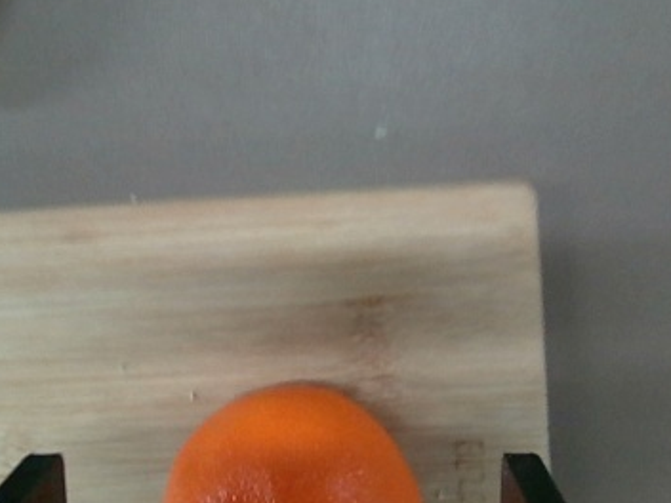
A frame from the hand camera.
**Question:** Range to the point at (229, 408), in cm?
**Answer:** 23.1 cm

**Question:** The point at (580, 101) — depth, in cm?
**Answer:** 24.6 cm

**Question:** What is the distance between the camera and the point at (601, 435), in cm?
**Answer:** 26.1 cm

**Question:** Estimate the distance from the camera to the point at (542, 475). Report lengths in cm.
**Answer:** 14.1 cm

